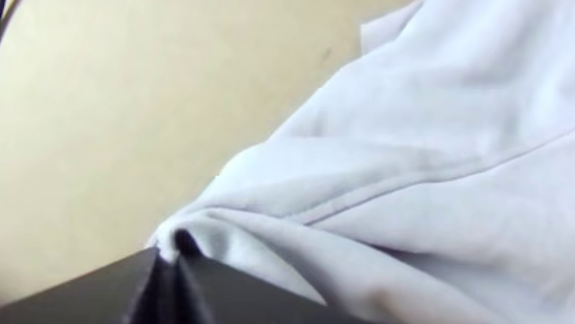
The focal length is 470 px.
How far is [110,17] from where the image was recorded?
252 mm

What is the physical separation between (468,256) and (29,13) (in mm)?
286

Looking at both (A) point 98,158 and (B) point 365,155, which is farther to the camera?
(A) point 98,158

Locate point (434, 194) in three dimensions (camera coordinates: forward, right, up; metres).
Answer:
(0.203, 0.066, -0.015)

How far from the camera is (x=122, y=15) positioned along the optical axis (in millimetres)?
252

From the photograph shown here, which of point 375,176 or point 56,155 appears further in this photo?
point 56,155

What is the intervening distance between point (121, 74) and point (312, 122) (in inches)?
4.40

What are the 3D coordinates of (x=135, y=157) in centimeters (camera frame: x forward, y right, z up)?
(24.4, -8.1, 0.2)

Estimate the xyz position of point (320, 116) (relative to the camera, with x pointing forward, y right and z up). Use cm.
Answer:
(22.0, 1.6, 2.1)

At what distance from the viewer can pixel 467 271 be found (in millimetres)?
205

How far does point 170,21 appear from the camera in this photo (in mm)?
250

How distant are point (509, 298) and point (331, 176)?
10.7 centimetres

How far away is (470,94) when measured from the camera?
21.6 cm

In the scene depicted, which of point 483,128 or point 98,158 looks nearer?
point 483,128

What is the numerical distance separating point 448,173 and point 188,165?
0.428ft

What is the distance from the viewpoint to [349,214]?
0.670ft

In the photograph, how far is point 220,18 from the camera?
248 mm

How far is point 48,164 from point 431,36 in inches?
8.72

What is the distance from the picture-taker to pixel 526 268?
20.1 cm

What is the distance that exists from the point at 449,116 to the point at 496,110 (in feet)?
0.086

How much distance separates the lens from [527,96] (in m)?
0.216
